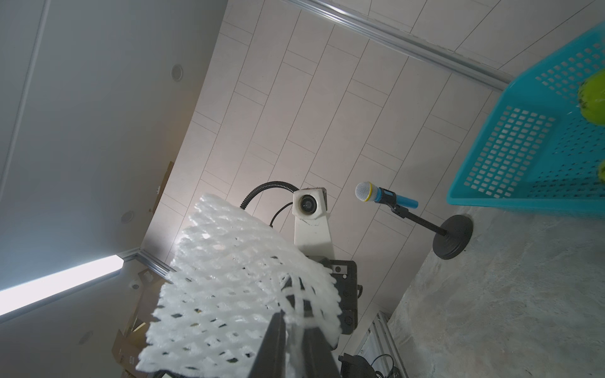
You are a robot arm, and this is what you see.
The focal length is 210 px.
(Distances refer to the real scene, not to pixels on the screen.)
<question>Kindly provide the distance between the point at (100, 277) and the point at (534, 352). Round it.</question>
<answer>104 cm</answer>
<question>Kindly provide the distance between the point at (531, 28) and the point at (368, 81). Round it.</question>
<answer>35 cm</answer>
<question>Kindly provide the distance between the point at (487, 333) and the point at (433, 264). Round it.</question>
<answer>23 cm</answer>
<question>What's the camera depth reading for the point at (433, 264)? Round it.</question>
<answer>58 cm</answer>
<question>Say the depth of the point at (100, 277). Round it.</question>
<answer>69 cm</answer>
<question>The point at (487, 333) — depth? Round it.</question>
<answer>36 cm</answer>
